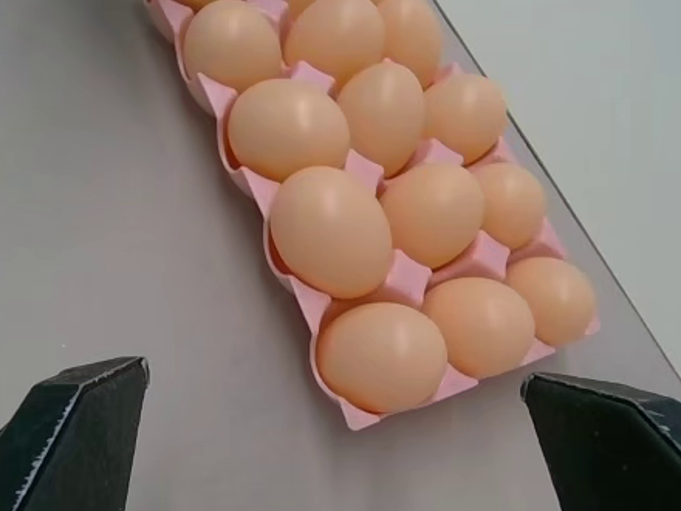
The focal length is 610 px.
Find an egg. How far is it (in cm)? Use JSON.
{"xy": [381, 353], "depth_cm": 20.5}
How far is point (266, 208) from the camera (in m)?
0.221
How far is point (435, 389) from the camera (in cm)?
21.1
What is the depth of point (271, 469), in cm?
21.3
